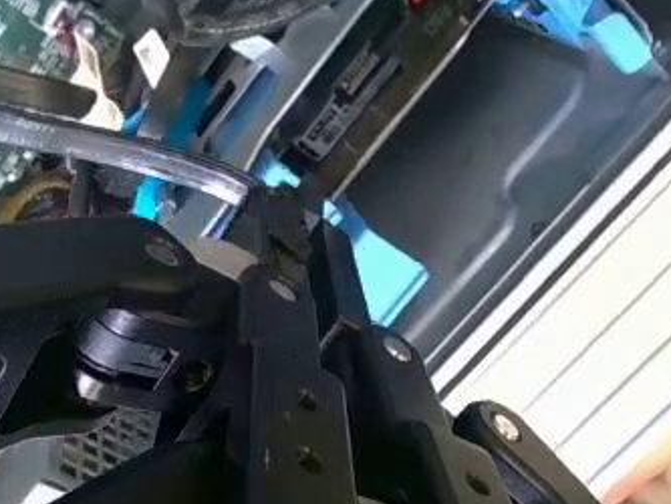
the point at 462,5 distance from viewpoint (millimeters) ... 171
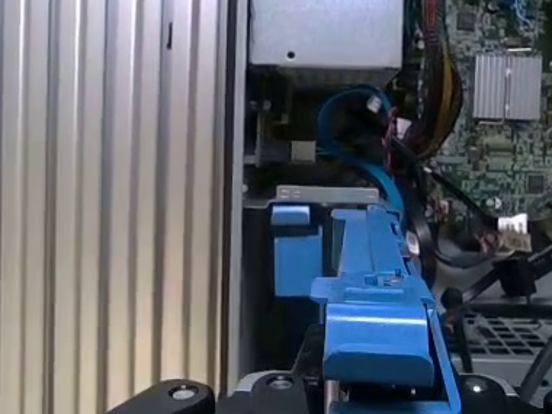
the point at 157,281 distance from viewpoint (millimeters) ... 420
